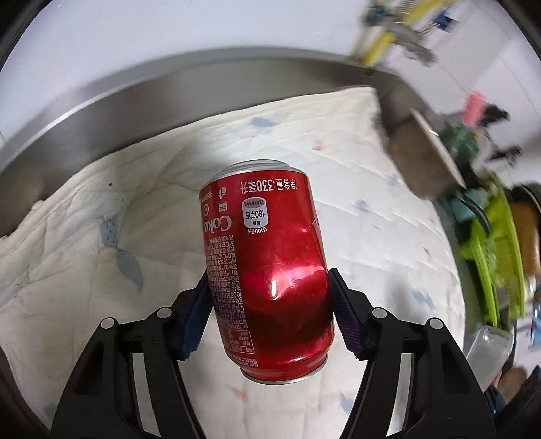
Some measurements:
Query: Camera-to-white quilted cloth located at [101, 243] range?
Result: 13.5 centimeters
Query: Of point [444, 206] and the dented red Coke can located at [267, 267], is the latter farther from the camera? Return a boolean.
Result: false
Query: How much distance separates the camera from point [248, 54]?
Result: 12.6 centimeters
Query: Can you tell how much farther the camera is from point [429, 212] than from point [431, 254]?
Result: 5.1 centimeters
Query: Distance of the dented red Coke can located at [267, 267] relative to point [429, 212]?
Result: 41.3 centimeters
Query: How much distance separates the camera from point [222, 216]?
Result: 9.0 centimeters
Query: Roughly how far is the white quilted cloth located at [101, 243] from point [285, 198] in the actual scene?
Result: 16.2 centimeters
